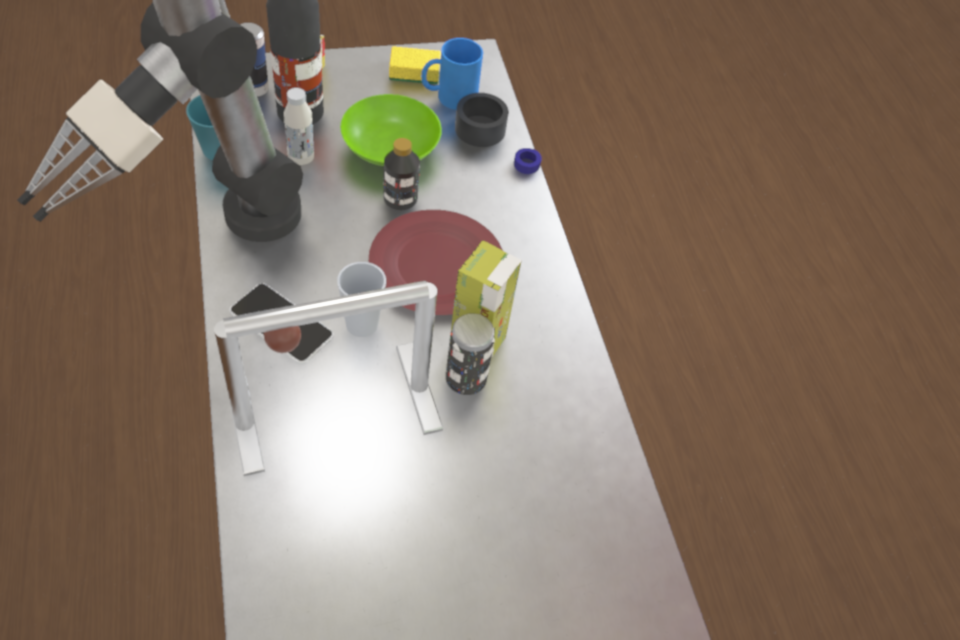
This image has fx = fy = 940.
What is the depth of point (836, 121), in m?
3.314
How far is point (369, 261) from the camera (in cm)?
156.2
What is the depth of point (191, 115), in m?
1.640
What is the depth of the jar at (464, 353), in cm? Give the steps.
True span ≈ 6.2 cm
Edge pixels: (448, 351), (490, 357)
Apparent span = sqrt((490 - 448)^2 + (357 - 351)^2) = 42 px
Distance from the camera = focal length * true span / apparent span = 940 * 6.2 / 42 = 138.8 cm
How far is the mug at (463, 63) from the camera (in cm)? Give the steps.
True span ≈ 11.5 cm
Edge pixels: (438, 91), (480, 47)
Apparent span = sqrt((480 - 438)^2 + (91 - 47)^2) = 61 px
Distance from the camera = focal length * true span / apparent span = 940 * 11.5 / 61 = 177.2 cm
